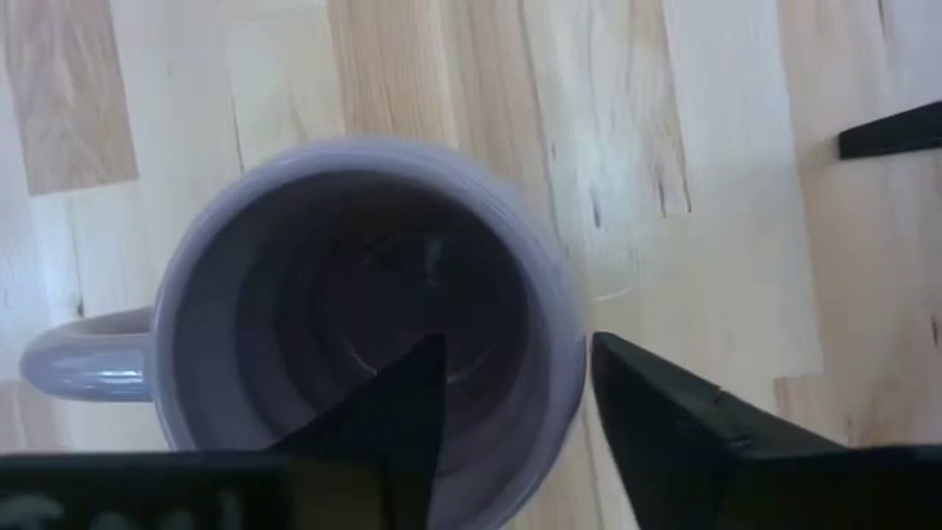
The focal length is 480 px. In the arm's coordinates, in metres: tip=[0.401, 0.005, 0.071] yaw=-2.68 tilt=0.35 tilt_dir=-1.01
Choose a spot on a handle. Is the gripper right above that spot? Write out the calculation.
Handle: pixel (83, 359)
Spot straight below the gripper: (519, 349)
Error right in the picture ≈ -0.089 m
Error up in the picture ≈ 0.000 m
Picture right, in the arm's axes = (cos(yaw), sin(yaw)) = (cos(-2.68), sin(-2.68)) = (-0.895, -0.445)
Picture up, in the arm's axes = (-sin(yaw), cos(yaw)) = (0.445, -0.895)
Move = error right * picture right + error up * picture up = -0.089 * (-0.895, -0.445) + 0.000 * (0.445, -0.895) = (0.080, 0.040) m
New position = tip + move = (0.401, 0.005) + (0.080, 0.040) = (0.481, 0.045) m
Distance to move = sqrt(0.080^2 + 0.040^2) = 0.089 m
Lined up (within 0.02 m)? 0.089 >= 0.02, so no
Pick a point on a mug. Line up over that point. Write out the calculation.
Mug: pixel (368, 248)
Spot straight below the gripper: (519, 349)
Error right in the picture ≈ -0.047 m
Error up in the picture ≈ 0.025 m
Picture right, in the arm's axes = (cos(yaw), sin(yaw)) = (cos(-2.68), sin(-2.68)) = (-0.895, -0.445)
Picture up, in the arm's axes = (-sin(yaw), cos(yaw)) = (0.445, -0.895)
Move = error right * picture right + error up * picture up = -0.047 * (-0.895, -0.445) + 0.025 * (0.445, -0.895) = (0.053, -0.001) m
New position = tip + move = (0.401, 0.005) + (0.053, -0.001) = (0.454, 0.004) m
Distance to move = sqrt(0.053^2 + (-0.001)^2) = 0.053 m
Lined up already (within 0.02 m)? 0.053 >= 0.02, so no
